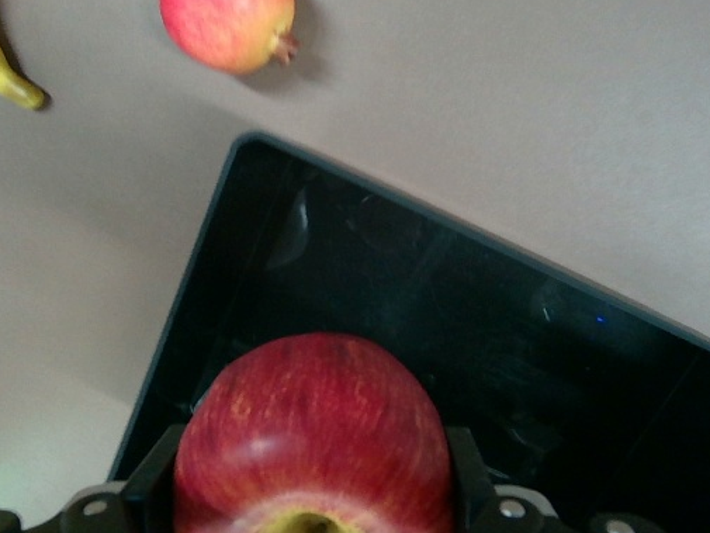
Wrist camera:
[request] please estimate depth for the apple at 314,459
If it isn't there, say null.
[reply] Around 0.120 meters.
